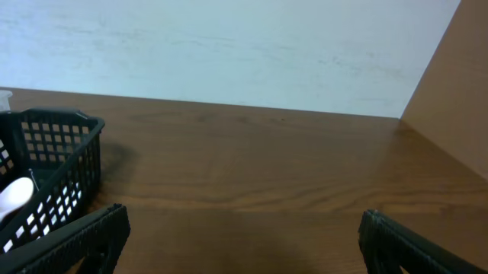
In this picture, the black basket near (49,137) is left of the gripper or right? Answer: left
left shift needed to align gripper with the white spoon? Write 1 for yes and 0 for no. Answer: 1
Along the direction of approach, how far does the black basket near (49,137) lie ahead of the tips? Answer in cm. Answer: 24.0
Quick one: depth of the white spoon? Answer in cm. Answer: 28.6
